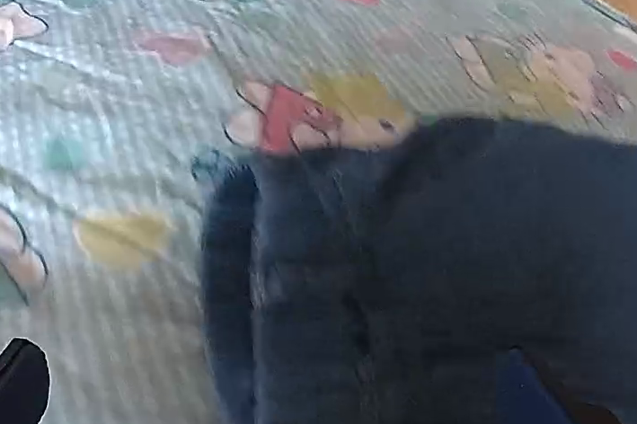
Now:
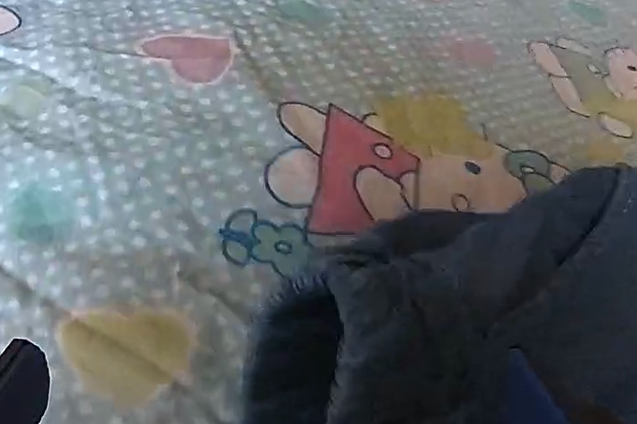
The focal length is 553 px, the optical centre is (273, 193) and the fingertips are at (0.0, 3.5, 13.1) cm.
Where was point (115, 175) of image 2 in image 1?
[119, 128]
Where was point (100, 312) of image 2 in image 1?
[105, 215]
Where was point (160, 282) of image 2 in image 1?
[148, 195]
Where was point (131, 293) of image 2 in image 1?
[128, 202]
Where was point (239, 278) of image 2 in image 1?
[203, 192]
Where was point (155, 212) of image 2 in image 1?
[146, 151]
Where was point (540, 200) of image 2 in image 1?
[423, 134]
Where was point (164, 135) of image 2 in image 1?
[154, 102]
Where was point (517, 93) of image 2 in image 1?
[434, 74]
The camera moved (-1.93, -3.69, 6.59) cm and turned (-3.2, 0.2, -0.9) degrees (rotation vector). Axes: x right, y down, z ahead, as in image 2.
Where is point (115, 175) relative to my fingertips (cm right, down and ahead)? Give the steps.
Match in image 1: (119, 128)
Lens distortion: small
Corrected for the turn = (119, 128) rotated by (3.2, -0.2, 0.9) degrees = (117, 94)
Parallax in y = 94 - 175 = -81 px
Pixels from centre = 94 - 193 = -99 px
Depth = (focal length · move down - pixels from centre · move ahead) / parallax = (553 · (-3.69) - (-99) · 6.59) / (-81) = (-2040.57 - (-652.41)) / (-81) = -1388.16 / (-81) = 17.1 cm
Right of the camera ≈ -5.1 cm
Down from the camera ≈ -0.6 cm
Offset = (right, down, depth) - fingertips = (-5.1, -0.6, 17.1) - (0.0, 3.5, 13.1) = (-5.1, -4.1, 4.0) cm
If I closed now, would that point be between the fingertips? no
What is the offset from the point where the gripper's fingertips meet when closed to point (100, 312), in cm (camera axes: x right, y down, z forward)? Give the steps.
Match in image 1: (105, 215)
Lens distortion: small
Corrected for the turn = (105, 215) rotated by (3.2, -0.2, 0.9) degrees = (103, 181)
Parallax in y = 181 - 312 = -131 px
Pixels from centre = 181 - 193 = -12 px
Depth = (focal length · move down - pixels from centre · move ahead) / parallax = (553 · (-3.69) - (-12) · 6.59) / (-131) = (-2040.57 - (-79.08)) / (-131) = -1961.49 / (-131) = 15.0 cm
Right of the camera ≈ -5.0 cm
Down from the camera ≈ 3.4 cm
Offset = (right, down, depth) - fingertips = (-5.0, 3.4, 15.0) - (0.0, 3.5, 13.1) = (-5.0, -0.1, 1.9) cm
If I closed now, would that point be between the fingertips? no
